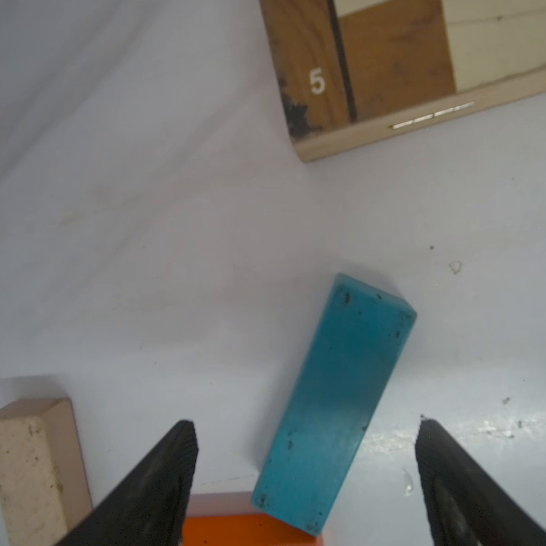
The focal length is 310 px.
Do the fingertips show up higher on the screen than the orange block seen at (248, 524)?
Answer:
yes
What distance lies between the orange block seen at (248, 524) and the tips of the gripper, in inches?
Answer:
2.7 in
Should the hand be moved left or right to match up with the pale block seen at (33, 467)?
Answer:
left
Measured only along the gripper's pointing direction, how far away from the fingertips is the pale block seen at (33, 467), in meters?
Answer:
0.015 m
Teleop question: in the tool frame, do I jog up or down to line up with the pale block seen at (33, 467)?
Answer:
down
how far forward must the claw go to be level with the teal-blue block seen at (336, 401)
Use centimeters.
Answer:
1.5 cm
